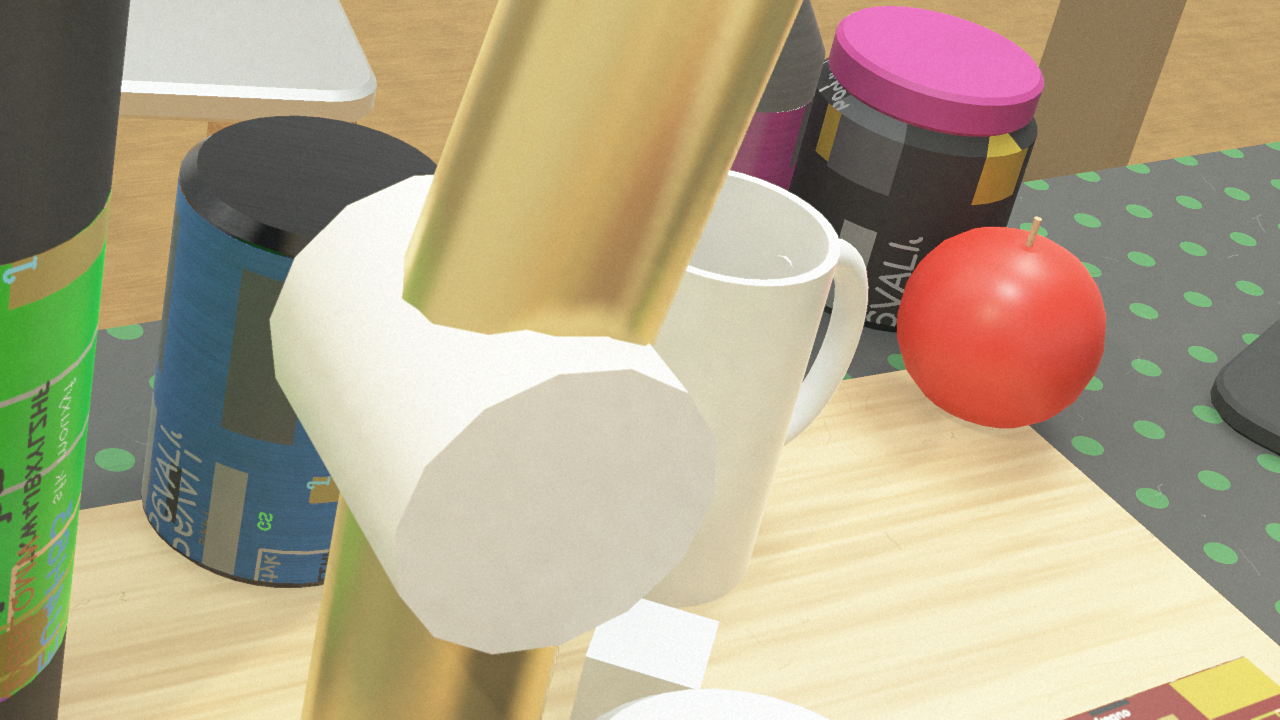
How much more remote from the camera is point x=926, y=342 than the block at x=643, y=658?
0.165 m.
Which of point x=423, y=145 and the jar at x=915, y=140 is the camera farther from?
Point x=423, y=145.
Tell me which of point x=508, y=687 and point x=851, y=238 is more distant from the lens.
Point x=851, y=238.
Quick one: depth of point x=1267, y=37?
3.547 m.
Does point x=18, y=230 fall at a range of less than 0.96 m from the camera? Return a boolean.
True
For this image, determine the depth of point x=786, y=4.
0.391 m.
